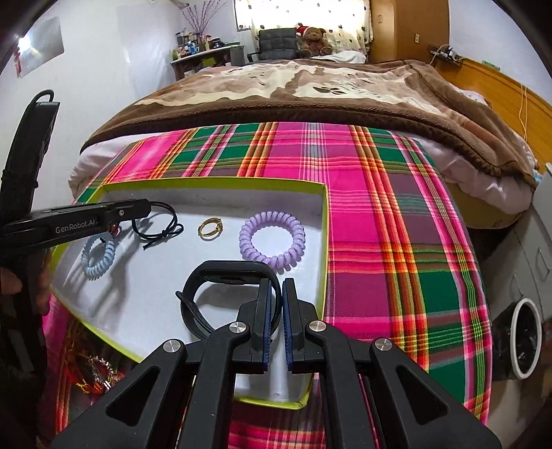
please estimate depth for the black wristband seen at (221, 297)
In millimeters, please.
It's roughly 142 millimeters from the lens.
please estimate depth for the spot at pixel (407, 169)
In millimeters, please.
It's roughly 217 millimeters from the lens.
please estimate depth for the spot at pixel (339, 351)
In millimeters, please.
It's roughly 64 millimeters from the lens.
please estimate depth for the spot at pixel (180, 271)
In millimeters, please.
It's roughly 158 millimeters from the lens.
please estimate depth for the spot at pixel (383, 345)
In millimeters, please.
It's roughly 64 millimeters from the lens.
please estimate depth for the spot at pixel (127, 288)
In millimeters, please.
It's roughly 150 millimeters from the lens.
